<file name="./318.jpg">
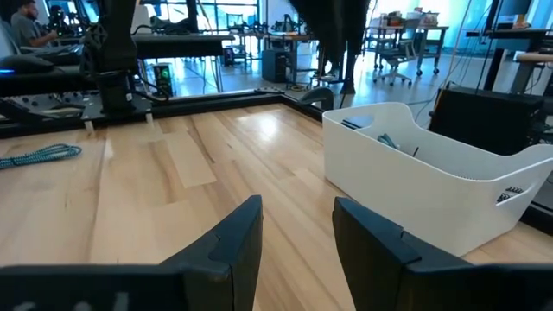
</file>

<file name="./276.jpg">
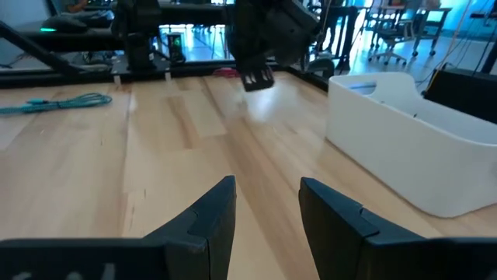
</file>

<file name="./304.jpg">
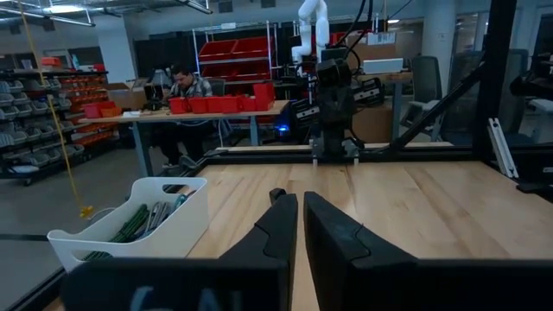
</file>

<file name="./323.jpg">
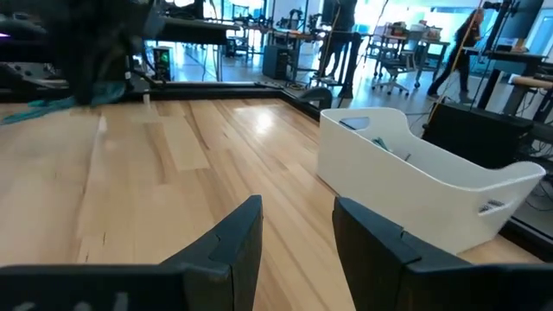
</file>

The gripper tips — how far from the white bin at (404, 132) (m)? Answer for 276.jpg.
Something like 0.188m.
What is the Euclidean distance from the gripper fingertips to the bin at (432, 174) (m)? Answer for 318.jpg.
About 0.158m.
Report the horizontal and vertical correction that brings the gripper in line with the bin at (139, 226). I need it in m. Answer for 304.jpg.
Move the gripper 0.234m left and 0.200m down.
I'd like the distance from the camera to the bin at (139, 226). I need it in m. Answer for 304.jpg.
Estimated at 0.446m.
